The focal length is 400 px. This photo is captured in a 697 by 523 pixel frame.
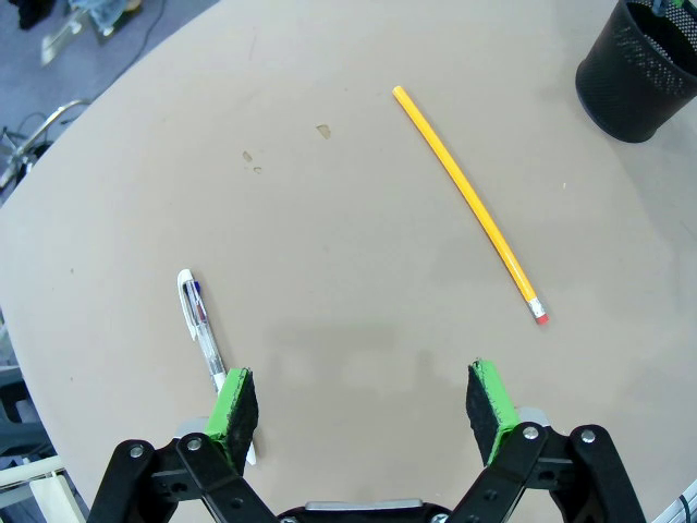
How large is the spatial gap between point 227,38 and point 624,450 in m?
0.45

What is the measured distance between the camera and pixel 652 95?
6.78 inches

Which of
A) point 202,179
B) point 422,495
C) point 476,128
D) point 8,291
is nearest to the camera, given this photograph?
point 422,495

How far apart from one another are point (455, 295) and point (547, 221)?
8.0 centimetres

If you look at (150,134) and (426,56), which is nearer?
(426,56)

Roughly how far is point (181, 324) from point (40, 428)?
3.034ft

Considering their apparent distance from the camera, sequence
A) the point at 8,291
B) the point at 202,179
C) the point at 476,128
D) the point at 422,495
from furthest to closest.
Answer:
the point at 8,291 → the point at 202,179 → the point at 476,128 → the point at 422,495

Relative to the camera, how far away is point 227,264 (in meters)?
0.27

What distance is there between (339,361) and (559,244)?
0.534 ft

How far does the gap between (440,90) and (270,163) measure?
132 millimetres

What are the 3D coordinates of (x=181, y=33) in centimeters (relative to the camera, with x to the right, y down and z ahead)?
(-15.5, -21.8, 29.9)

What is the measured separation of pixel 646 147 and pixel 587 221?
0.09 m

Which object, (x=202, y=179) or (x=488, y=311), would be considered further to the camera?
(x=202, y=179)

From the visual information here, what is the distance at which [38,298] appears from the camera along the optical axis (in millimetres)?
291

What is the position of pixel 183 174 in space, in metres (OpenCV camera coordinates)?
(-0.126, -0.071, 0.279)

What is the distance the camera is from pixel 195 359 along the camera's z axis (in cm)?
26.1

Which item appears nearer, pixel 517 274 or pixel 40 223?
pixel 517 274

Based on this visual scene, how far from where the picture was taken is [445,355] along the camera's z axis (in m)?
0.24

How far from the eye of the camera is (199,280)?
267 mm

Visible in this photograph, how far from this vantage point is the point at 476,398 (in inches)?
5.05

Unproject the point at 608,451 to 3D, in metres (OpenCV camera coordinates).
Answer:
(0.067, 0.048, 0.078)

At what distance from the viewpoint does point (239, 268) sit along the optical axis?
0.864 feet

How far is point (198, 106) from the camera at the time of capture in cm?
28.5
